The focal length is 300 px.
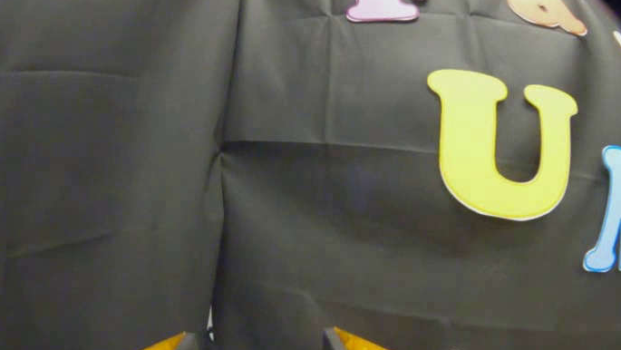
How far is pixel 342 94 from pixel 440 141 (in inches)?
9.66

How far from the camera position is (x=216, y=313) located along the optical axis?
2.508ft

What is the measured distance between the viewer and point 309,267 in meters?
0.638

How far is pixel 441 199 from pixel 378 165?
150 mm

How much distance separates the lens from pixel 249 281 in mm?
705

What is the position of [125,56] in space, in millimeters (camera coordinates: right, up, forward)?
(-383, 317, 496)

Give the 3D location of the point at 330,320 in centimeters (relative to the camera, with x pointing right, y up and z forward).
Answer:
(6.2, -38.8, 61.2)

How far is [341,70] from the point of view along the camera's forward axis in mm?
645

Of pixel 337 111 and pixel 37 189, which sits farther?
pixel 337 111

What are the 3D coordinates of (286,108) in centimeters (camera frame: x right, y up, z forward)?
(-5.3, 18.7, 69.7)

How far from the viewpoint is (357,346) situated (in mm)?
118

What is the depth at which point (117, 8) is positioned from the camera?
0.446 m

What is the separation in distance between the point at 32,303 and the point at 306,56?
0.904m

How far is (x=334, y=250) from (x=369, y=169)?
0.214 m

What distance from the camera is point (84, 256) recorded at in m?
0.436

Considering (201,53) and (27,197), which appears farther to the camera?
(201,53)

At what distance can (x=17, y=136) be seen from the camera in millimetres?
308

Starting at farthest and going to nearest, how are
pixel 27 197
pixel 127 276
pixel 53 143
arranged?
pixel 127 276 > pixel 53 143 > pixel 27 197

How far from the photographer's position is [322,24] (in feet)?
2.222

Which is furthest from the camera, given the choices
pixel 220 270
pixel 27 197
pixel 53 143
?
pixel 220 270

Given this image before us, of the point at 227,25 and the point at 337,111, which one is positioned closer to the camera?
the point at 337,111

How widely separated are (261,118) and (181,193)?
0.968 feet

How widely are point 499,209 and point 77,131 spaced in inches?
32.74
